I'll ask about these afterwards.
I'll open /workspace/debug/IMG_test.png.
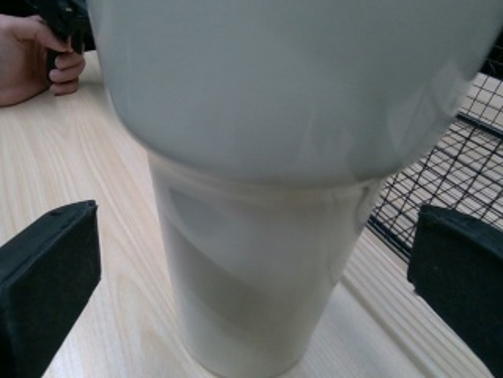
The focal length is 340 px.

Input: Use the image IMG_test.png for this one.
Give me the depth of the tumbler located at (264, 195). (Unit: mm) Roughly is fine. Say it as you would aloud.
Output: eighty-two millimetres
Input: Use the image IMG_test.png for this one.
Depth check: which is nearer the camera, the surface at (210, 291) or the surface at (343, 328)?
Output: the surface at (210, 291)
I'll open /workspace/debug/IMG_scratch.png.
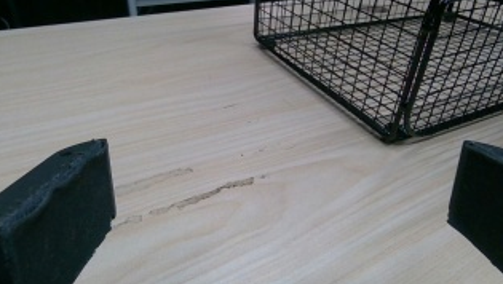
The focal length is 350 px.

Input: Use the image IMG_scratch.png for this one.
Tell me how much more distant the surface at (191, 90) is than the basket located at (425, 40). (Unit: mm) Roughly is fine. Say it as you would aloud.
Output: one hundred millimetres
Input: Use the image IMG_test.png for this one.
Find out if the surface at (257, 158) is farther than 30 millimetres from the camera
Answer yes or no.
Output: yes
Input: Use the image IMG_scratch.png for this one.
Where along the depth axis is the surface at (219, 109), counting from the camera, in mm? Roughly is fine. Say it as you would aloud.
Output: two hundred seventy-seven millimetres
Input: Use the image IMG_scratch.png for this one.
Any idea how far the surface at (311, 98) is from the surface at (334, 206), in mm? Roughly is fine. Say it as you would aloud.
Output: one hundred twenty-three millimetres
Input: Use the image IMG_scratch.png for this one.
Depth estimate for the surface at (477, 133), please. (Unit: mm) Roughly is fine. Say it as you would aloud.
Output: two hundred fifty-nine millimetres
